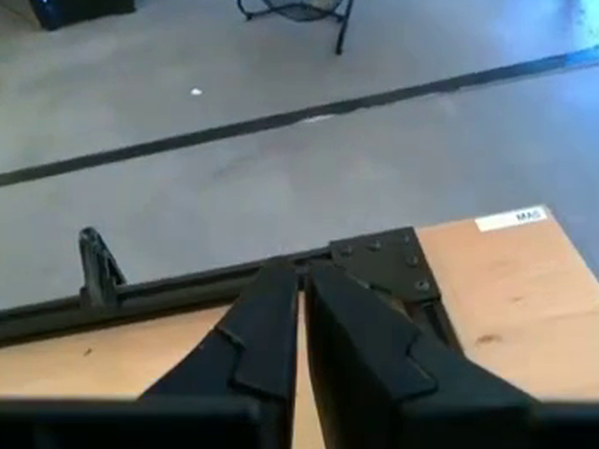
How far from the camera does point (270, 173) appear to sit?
1.737 meters

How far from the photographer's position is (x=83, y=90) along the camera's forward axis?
2145mm

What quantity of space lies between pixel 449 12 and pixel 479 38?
0.225 metres

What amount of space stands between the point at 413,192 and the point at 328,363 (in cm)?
157.7

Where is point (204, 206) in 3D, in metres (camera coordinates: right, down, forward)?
(-0.285, -0.055, 1.659)

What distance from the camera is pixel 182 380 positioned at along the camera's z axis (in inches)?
2.46

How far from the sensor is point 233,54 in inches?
87.34

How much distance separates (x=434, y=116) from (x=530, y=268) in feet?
5.022

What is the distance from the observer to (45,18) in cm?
250.3

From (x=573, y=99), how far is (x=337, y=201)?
87.2 cm

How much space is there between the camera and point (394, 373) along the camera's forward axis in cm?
6.7

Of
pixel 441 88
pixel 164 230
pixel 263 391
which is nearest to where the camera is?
pixel 263 391

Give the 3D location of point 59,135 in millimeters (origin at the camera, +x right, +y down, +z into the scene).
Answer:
(-876, -323, 1965)

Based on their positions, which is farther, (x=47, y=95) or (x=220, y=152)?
(x=47, y=95)

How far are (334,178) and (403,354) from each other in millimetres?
1636

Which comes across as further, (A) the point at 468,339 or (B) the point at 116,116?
(B) the point at 116,116

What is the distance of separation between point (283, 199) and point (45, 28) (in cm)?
169.6

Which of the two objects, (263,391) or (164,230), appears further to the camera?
(164,230)

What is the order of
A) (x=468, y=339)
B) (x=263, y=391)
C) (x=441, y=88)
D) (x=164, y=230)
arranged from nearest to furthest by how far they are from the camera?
(x=263, y=391) < (x=468, y=339) < (x=164, y=230) < (x=441, y=88)

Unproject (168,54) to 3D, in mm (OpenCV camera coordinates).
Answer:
(-549, -710, 2267)

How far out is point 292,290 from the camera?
9.2 cm

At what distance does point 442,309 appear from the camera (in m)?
0.361

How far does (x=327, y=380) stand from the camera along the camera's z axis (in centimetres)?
9.4
